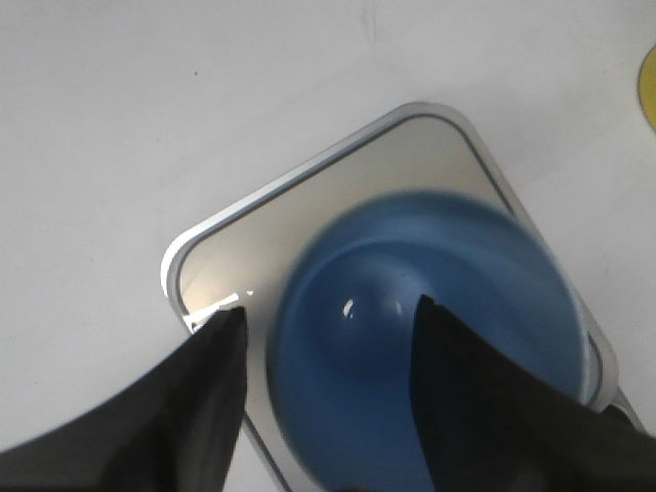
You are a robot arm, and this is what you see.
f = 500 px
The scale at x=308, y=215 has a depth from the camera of 0.202 metres.
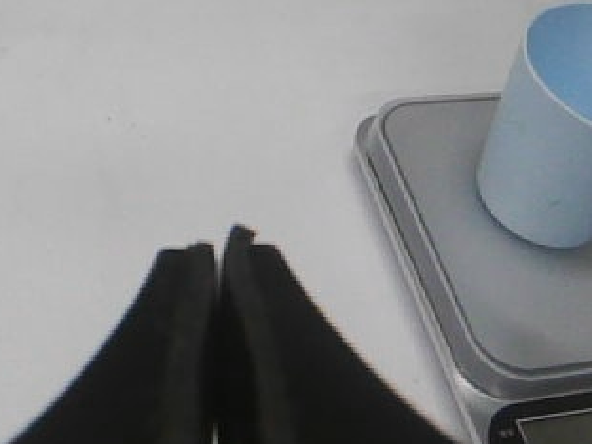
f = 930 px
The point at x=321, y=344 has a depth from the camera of 0.096 metres.
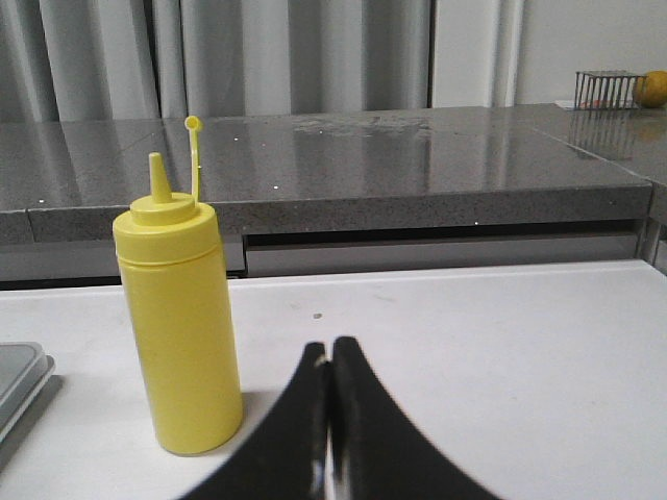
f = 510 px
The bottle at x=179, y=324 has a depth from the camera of 0.312 metres.
